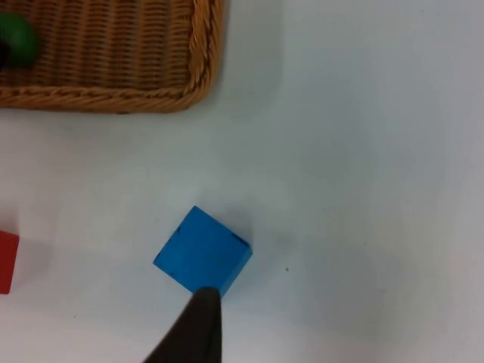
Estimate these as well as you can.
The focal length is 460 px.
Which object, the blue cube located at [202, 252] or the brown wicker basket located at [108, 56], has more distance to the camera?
the brown wicker basket

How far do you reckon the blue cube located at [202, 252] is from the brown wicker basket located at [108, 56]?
19.8 cm

